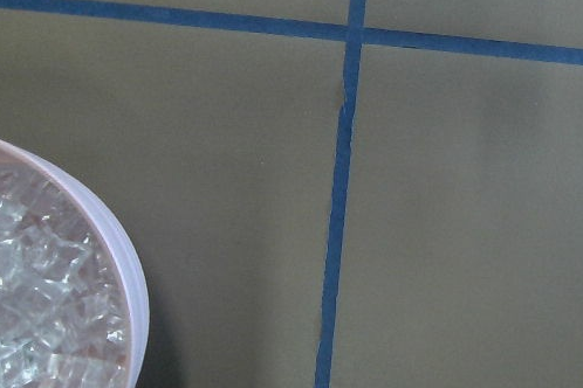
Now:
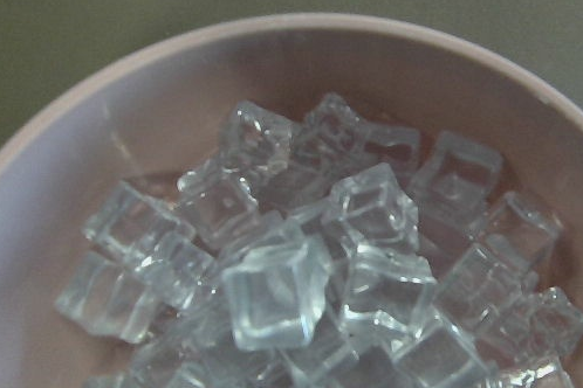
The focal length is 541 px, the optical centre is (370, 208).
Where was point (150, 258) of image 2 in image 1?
out of view
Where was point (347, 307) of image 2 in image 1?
out of view
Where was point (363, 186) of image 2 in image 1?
out of view
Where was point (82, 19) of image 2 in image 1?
out of view
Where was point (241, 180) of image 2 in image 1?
out of view
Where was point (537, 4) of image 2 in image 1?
[131, 64]
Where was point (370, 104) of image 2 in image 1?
out of view
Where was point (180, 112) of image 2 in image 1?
out of view
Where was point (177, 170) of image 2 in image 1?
out of view
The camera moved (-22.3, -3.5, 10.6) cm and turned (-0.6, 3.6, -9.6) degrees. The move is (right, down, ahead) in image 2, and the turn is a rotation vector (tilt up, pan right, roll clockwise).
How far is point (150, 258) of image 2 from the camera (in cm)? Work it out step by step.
In image 1: out of view, so can't triangulate
Estimated depth ≈ 16.9 cm
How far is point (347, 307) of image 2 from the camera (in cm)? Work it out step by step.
In image 1: out of view, so can't triangulate
Estimated depth ≈ 16.5 cm
